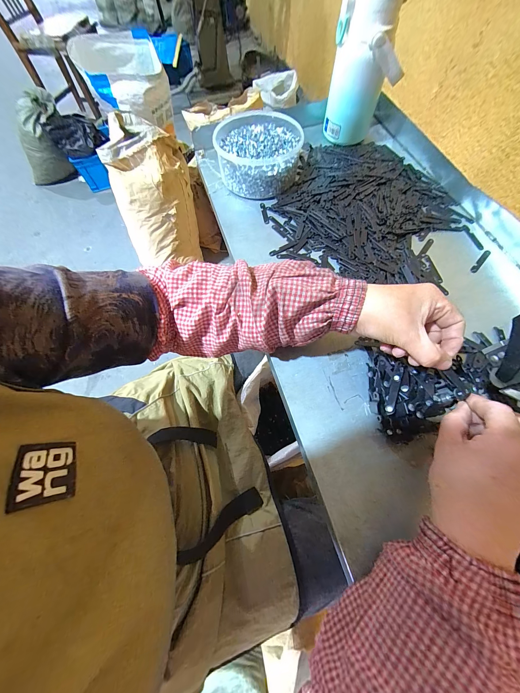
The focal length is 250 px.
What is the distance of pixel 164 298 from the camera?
281 millimetres

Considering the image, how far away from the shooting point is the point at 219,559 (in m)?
0.372

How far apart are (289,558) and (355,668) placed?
0.242 m

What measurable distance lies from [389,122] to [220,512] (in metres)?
0.823

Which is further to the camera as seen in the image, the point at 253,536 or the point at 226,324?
the point at 253,536

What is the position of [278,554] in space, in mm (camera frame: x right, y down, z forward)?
(30, 327, 396)

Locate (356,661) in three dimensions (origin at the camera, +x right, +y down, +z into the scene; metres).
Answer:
(0.068, 0.223, 0.179)

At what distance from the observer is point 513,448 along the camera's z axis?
0.182 metres

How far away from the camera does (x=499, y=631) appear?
0.159 meters

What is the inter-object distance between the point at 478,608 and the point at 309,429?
17.0cm

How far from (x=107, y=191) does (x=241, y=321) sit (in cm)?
202.8

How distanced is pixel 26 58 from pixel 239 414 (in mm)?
2658

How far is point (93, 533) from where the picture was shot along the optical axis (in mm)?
187

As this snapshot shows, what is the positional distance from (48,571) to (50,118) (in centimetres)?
219.5

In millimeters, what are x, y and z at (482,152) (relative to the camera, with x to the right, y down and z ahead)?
(905, -790, 1024)

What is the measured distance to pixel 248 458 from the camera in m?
0.494

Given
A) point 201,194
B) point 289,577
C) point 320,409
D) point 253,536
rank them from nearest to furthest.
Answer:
point 320,409 < point 289,577 < point 253,536 < point 201,194

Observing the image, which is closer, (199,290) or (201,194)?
(199,290)

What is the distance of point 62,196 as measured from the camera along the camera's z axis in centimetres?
175.1

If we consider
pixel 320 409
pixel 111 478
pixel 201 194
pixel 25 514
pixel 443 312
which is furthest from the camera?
pixel 201 194

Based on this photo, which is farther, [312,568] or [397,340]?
[312,568]

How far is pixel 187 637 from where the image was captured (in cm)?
31.9

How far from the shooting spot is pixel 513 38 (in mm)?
851
